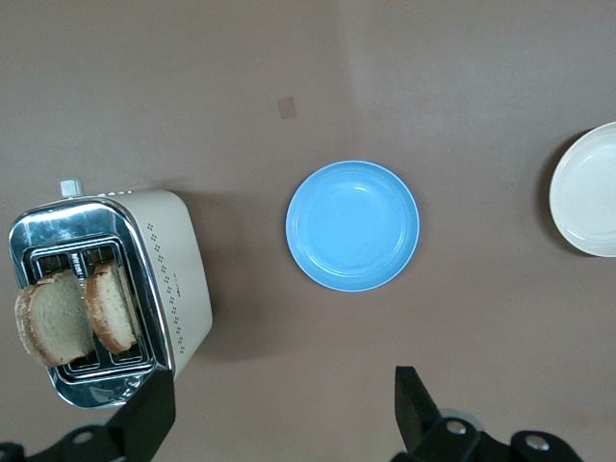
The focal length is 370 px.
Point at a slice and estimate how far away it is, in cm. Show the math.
Pixel: (54, 327)
Opposite edges: (42, 279), (63, 364)
Span in pixels = sqrt((63 - 42)**2 + (364 - 279)**2) = 88 px
Real span ~ 9.7 cm
Depth = focal length * real span / span in pixels = 370 * 9.7 / 88 = 40.8 cm
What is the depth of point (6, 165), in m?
0.579
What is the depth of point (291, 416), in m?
0.640
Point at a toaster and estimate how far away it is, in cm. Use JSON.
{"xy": [141, 230], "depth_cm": 42.0}
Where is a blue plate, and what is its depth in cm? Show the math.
Pixel: (351, 216)
Opposite edges: (286, 226), (419, 226)
Span in pixels = 419 - 286 = 133 px
Real span ~ 20.0 cm
Depth = focal length * real span / span in pixels = 370 * 20.0 / 133 = 55.6 cm
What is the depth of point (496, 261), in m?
0.585
